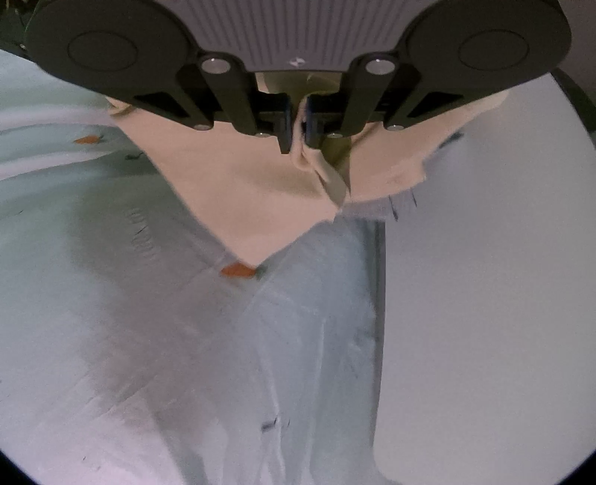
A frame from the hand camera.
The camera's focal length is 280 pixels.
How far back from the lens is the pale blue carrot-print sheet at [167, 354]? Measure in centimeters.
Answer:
32.8 cm
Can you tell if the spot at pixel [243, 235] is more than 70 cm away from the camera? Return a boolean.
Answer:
false
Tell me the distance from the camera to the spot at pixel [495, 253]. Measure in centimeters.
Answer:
26.9 cm
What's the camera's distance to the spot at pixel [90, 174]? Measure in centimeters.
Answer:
39.2 cm
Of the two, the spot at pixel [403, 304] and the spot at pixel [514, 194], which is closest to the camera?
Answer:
the spot at pixel [514, 194]
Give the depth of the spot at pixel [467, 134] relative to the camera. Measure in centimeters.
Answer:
34.0 cm
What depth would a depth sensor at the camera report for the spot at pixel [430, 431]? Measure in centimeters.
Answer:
25.4 cm
